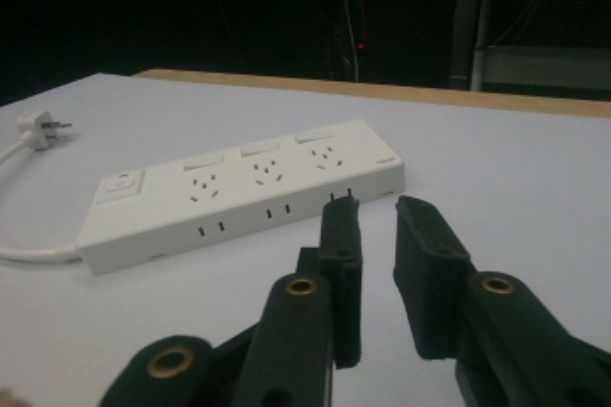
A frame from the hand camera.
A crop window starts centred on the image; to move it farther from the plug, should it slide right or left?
right

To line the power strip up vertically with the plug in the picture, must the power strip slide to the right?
no

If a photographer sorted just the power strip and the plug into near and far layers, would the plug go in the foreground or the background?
the background

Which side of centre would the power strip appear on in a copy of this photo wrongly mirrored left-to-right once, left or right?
right

